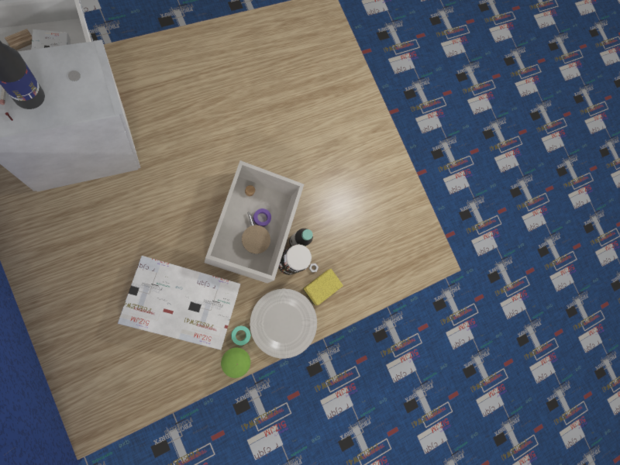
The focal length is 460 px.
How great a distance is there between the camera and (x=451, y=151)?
8.313ft

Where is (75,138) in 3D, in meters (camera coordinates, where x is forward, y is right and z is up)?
(1.036, -0.532, 0.214)

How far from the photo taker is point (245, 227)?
141.2 centimetres

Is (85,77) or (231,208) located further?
(231,208)

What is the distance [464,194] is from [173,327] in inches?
71.25

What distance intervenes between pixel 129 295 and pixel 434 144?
1850 mm

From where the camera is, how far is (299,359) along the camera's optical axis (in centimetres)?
212.1

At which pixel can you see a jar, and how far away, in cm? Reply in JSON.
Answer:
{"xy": [294, 260], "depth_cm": 129.3}

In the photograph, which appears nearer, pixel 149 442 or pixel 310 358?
pixel 149 442

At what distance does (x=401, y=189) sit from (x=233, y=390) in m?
1.163

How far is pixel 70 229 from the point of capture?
128.8 cm

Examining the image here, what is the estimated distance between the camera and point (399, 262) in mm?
1526

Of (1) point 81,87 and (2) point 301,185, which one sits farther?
(2) point 301,185

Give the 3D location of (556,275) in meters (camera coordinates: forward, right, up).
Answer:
(2.565, 1.383, -0.242)

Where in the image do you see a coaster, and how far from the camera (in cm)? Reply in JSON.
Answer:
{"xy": [256, 239], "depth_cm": 138.2}

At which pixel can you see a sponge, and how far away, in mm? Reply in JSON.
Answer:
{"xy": [322, 287], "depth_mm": 1405}

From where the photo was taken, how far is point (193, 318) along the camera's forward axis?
4.193ft

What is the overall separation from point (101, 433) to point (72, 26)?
104.9 cm

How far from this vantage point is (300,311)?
1406 millimetres

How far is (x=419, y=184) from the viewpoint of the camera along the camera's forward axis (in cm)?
159.8
